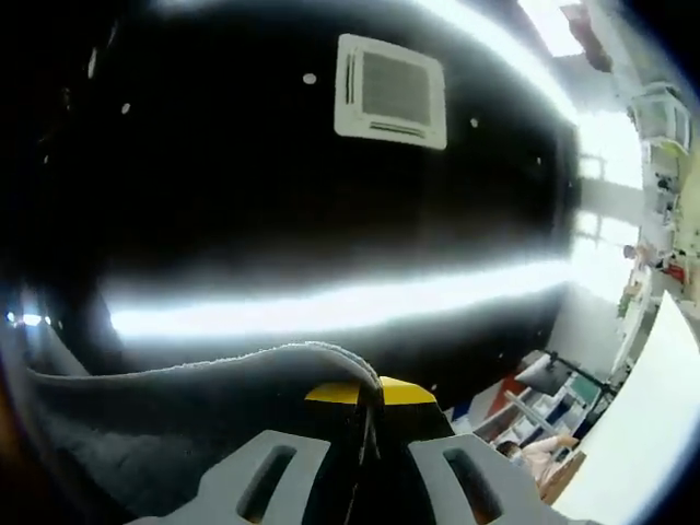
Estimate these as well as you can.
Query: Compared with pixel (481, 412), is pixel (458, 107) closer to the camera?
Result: Yes.
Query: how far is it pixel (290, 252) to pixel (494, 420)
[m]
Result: 3.20 m.
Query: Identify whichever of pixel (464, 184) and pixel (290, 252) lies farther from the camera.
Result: Pixel (464, 184).
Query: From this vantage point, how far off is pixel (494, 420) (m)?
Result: 2.27 m.
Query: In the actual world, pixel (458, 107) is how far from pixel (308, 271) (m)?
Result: 1.97 m.
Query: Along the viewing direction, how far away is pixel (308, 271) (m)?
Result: 1.62 m.
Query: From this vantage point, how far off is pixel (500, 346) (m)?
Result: 3.21 m.
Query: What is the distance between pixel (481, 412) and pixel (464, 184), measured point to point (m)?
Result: 3.48 m.
